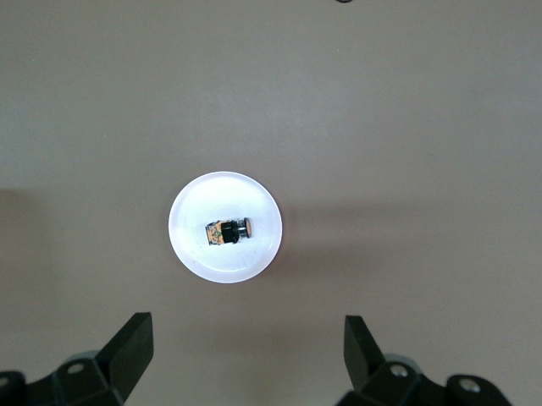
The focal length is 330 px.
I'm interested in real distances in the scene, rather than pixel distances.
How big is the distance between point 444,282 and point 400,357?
0.485ft

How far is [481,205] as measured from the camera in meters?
0.523

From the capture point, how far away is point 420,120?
511 mm

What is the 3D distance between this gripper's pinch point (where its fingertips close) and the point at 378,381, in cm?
7.7

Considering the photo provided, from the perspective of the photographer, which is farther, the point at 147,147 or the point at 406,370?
the point at 147,147

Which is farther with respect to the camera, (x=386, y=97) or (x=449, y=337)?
(x=449, y=337)

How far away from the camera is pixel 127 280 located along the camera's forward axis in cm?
56.7

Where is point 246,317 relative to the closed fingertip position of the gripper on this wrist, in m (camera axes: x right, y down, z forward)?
(-0.036, 0.136, 0.402)

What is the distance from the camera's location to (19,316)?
23.01 inches

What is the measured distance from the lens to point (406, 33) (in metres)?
0.496

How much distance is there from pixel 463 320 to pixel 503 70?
1.328ft

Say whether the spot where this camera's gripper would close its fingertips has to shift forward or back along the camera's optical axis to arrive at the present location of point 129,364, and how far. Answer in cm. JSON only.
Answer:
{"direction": "back", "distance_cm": 3.8}

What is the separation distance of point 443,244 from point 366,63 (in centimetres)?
31.6

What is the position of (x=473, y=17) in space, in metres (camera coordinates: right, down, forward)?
(0.303, -0.282, 0.489)

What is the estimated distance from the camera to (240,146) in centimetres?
52.9

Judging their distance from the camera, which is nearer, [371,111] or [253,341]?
[371,111]

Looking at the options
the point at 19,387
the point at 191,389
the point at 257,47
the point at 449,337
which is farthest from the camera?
the point at 191,389

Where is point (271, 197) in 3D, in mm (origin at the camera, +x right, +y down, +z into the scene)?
(-3, -11, 521)

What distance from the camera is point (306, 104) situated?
516mm

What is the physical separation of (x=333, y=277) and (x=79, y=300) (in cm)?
44.8

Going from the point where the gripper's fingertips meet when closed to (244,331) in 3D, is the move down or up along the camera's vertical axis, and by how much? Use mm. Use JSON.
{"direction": "down", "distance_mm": 163}

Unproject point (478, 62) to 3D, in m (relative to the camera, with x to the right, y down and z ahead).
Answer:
(0.315, -0.218, 0.497)

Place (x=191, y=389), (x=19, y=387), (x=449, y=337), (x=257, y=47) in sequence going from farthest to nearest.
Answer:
(x=191, y=389) > (x=449, y=337) > (x=257, y=47) > (x=19, y=387)

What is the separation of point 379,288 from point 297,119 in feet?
1.020

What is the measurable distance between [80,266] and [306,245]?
0.396 m

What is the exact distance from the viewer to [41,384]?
106 millimetres

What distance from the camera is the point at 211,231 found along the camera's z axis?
52.1 centimetres
